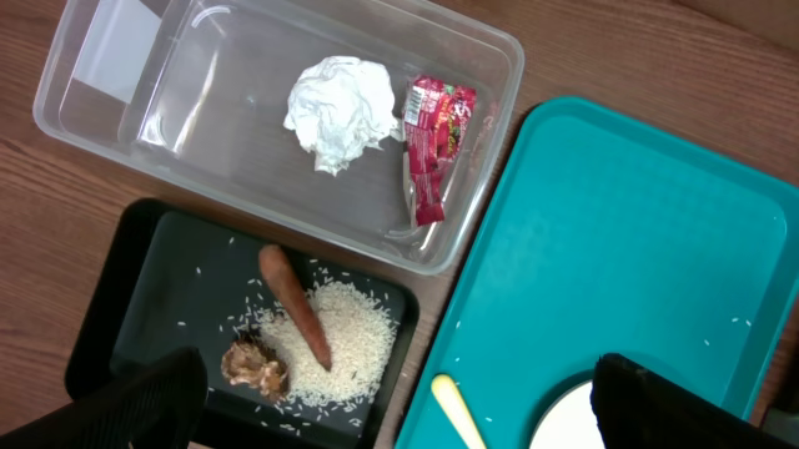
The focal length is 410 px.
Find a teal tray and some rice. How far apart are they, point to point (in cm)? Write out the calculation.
Teal tray: pixel (633, 261), depth: about 39.7 cm
Rice: pixel (353, 318), depth: about 38.4 cm
Offset across the image: about 27.9 cm
Depth offset = 39.7 - 38.4 = 1.3 cm
Distance = sqrt(offset across the image^2 + depth offset^2) = sqrt(27.9^2 + 1.3^2) = 27.9 cm
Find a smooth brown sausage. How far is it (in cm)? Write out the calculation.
Location: (276, 267)
Edge pixels: (264, 247), (328, 370)
Size in pixels = sqrt((328 - 264)^2 + (370 - 247)^2) = 139 px
Physical size: about 12.6 cm
Distance from the camera = focal length * physical size / size in pixels = 410 * 12.6 / 139 = 37.2 cm
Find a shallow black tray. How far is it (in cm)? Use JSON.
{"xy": [154, 293], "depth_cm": 38.1}
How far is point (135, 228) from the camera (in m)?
0.361
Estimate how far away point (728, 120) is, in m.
0.404
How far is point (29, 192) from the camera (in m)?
0.381
